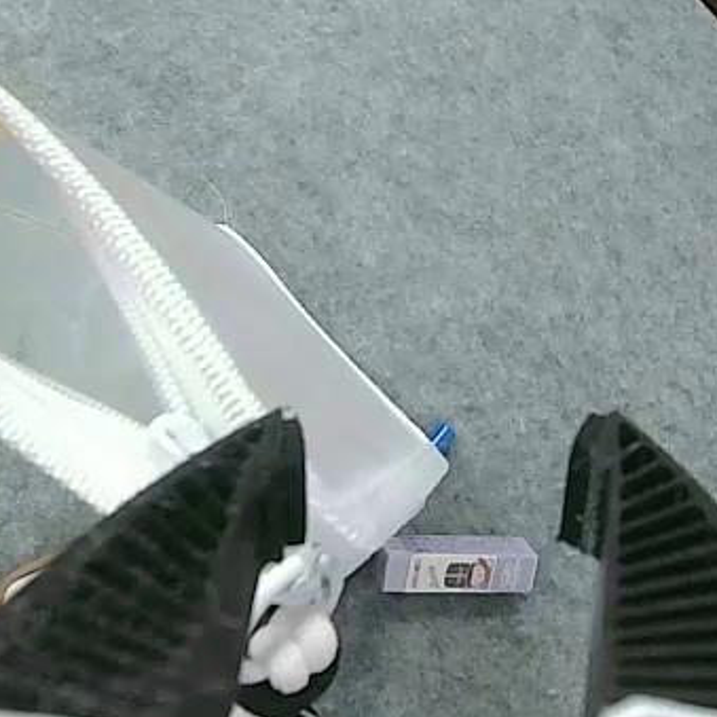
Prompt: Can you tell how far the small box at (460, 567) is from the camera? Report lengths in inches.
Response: approximately 13.9 in

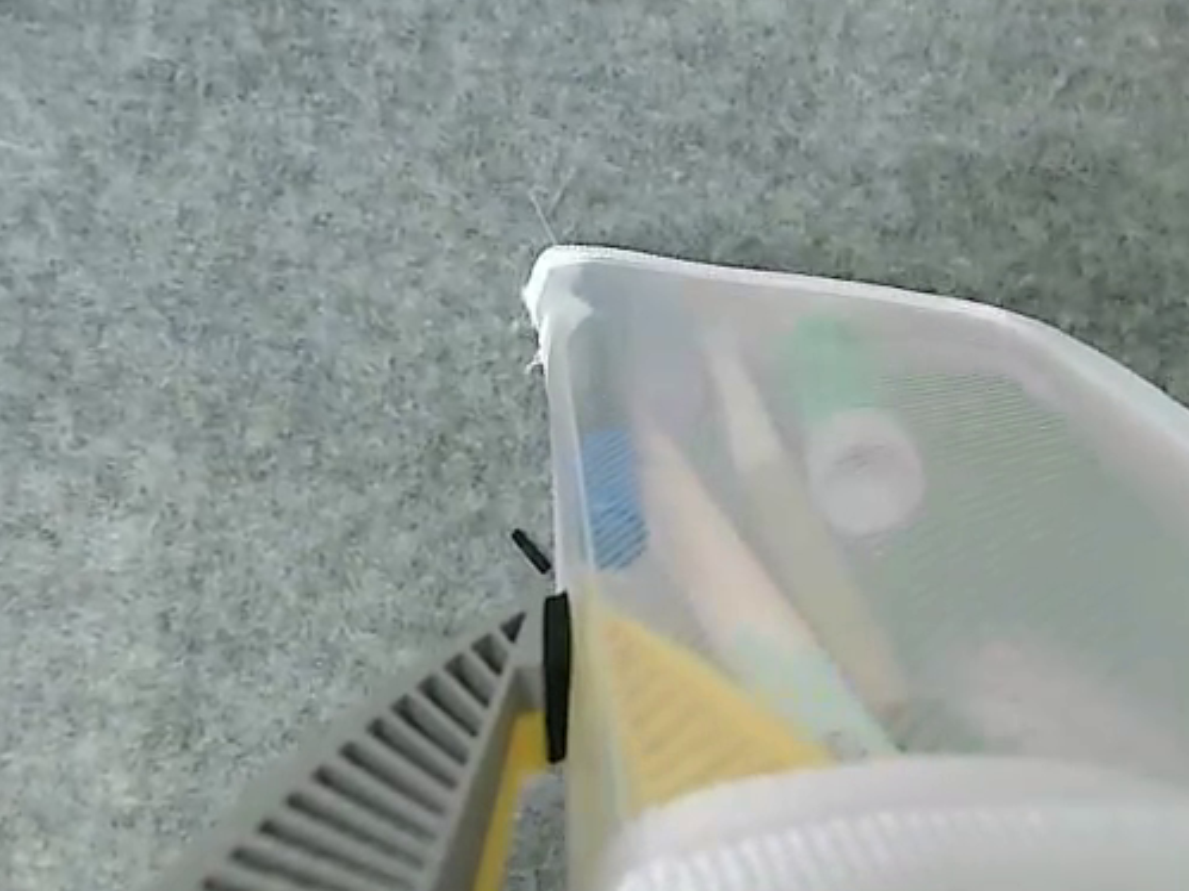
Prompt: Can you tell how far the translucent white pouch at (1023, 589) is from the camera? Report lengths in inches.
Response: approximately 7.7 in

